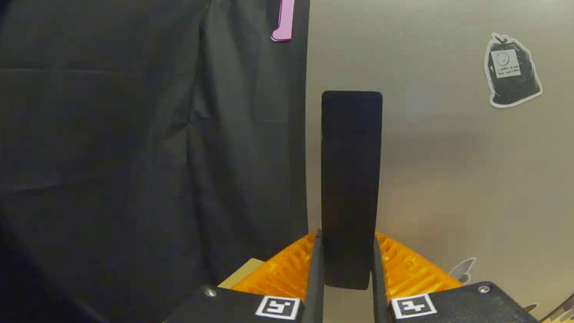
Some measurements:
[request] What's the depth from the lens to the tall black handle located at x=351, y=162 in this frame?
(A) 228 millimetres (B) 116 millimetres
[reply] (B)
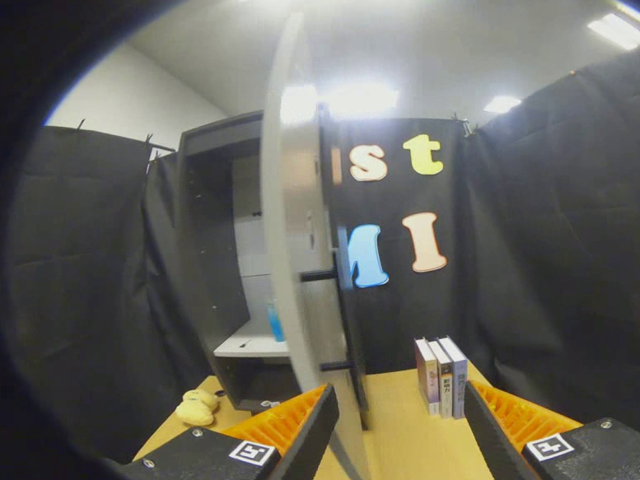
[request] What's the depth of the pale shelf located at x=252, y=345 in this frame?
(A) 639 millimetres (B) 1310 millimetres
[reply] (A)
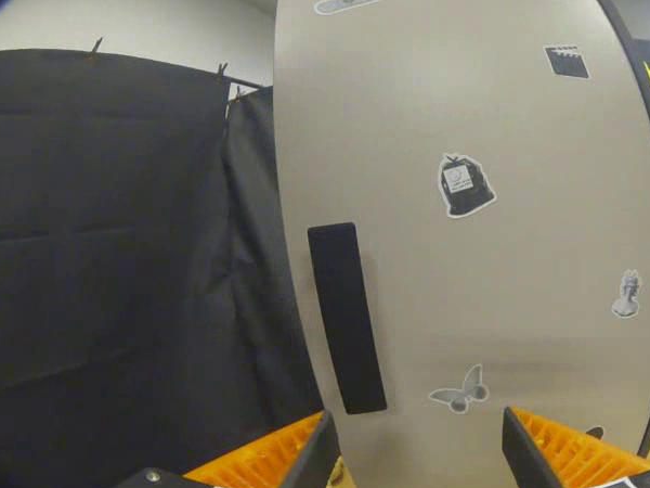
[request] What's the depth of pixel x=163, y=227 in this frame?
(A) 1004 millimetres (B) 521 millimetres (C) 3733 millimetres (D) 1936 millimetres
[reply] (A)
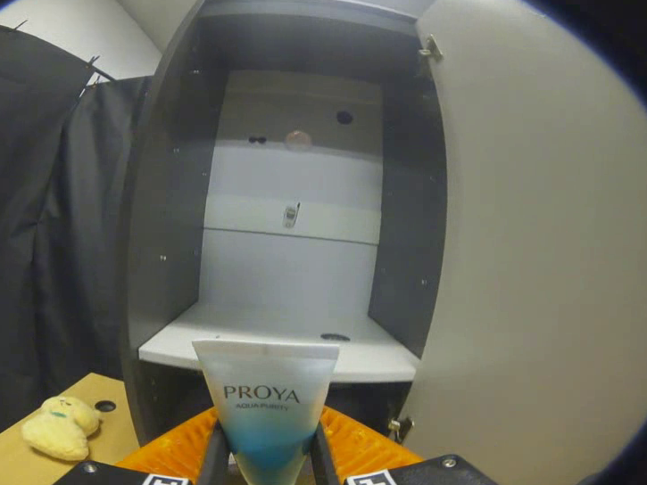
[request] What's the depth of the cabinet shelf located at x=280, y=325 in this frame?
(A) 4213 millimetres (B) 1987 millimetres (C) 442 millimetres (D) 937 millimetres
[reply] (C)
